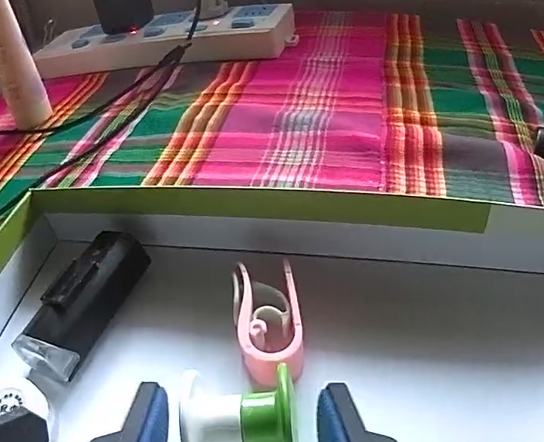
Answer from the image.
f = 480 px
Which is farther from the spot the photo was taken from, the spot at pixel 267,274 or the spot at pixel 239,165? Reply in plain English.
The spot at pixel 239,165, by depth.
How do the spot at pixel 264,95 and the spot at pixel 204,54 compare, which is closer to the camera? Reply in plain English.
Looks like the spot at pixel 264,95.
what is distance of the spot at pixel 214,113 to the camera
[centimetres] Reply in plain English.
About 29.8 centimeters from the camera.
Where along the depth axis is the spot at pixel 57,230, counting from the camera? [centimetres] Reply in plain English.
22.0 centimeters.
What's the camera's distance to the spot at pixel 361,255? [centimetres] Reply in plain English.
19.0 centimeters or so.
